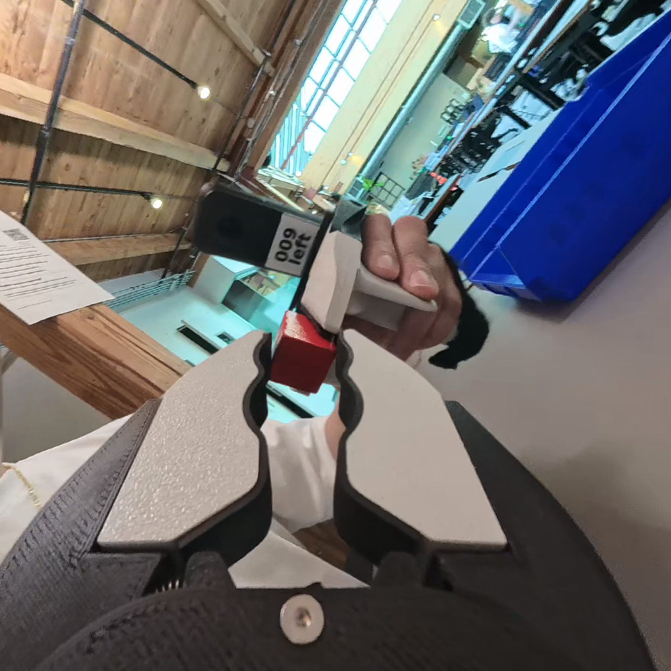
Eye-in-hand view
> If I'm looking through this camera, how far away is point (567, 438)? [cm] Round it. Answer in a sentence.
The estimated depth of point (567, 438) from the camera is 30 centimeters.
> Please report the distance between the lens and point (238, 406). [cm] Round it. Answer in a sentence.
Point (238, 406) is at a depth of 9 centimeters.
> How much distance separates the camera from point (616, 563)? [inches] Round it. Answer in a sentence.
The distance between the lens and point (616, 563) is 8 inches.
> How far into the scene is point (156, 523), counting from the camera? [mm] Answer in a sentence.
The camera sees point (156, 523) at a depth of 61 millimeters.
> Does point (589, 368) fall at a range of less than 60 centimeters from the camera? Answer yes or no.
yes
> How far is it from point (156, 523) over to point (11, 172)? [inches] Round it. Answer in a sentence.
Point (156, 523) and point (11, 172) sit about 150 inches from each other.
